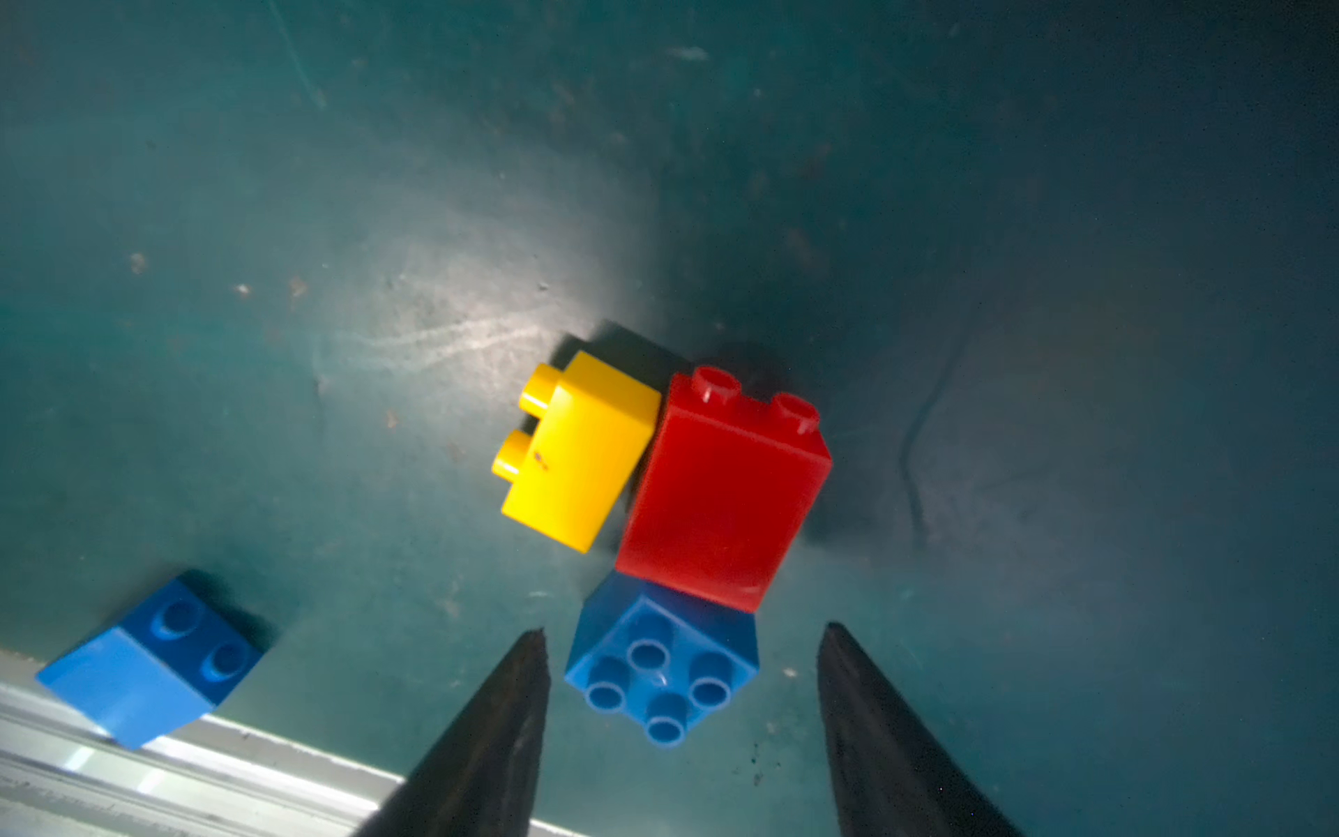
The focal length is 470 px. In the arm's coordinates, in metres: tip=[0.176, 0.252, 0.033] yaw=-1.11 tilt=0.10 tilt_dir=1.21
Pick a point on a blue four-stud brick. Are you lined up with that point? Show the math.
Blue four-stud brick: at (664, 671)
Where the gripper would land: (666, 645)
Error right in the image ≈ 0.000 m
Error up in the image ≈ -0.007 m
Image right, in the arm's axes = (cos(yaw), sin(yaw)) = (cos(-1.11), sin(-1.11)) = (0.445, -0.896)
Image up, in the arm's axes = (-sin(yaw), cos(yaw)) = (0.896, 0.445)
Move = error right × image right + error up × image up = 0.000 × (0.445, -0.896) + (-0.007) × (0.896, 0.445) = (-0.006, -0.003) m
Target = tip + move = (0.176, 0.252) + (-0.006, -0.003) = (0.170, 0.249) m
Length of the move = √((-0.006)² + (-0.003)²) = 0.007 m
Lined up (within 0.02 m)? 0.007 < 0.02, so yes
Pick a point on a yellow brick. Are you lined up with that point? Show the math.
Yellow brick: at (580, 451)
Where the gripper would land: (666, 645)
Error right in the image ≈ -0.017 m
Error up in the image ≈ 0.038 m
Image right, in the arm's axes = (cos(yaw), sin(yaw)) = (cos(-1.11), sin(-1.11)) = (0.445, -0.896)
Image up, in the arm's axes = (-sin(yaw), cos(yaw)) = (0.896, 0.445)
Move = error right × image right + error up × image up = -0.017 × (0.445, -0.896) + 0.038 × (0.896, 0.445) = (0.026, 0.032) m
Target = tip + move = (0.176, 0.252) + (0.026, 0.032) = (0.202, 0.284) m
Length of the move = √(0.026² + 0.032²) = 0.041 m
Lined up (within 0.02 m)? 0.041 ≥ 0.02, so no
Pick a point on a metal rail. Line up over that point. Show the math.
Metal rail: at (183, 768)
Where the gripper would land: (666, 645)
Error right in the image ≈ -0.168 m
Error up in the image ≈ -0.091 m
Image right, in the arm's axes = (cos(yaw), sin(yaw)) = (cos(-1.11), sin(-1.11)) = (0.445, -0.896)
Image up, in the arm's axes = (-sin(yaw), cos(yaw)) = (0.896, 0.445)
Move = error right × image right + error up × image up = -0.168 × (0.445, -0.896) + (-0.091) × (0.896, 0.445) = (-0.156, 0.110) m
Target = tip + move = (0.176, 0.252) + (-0.156, 0.110) = (0.020, 0.362) m
Length of the move = √((-0.156)² + 0.110²) = 0.191 m
Lined up already (within 0.02 m)? 0.191 ≥ 0.02, so no
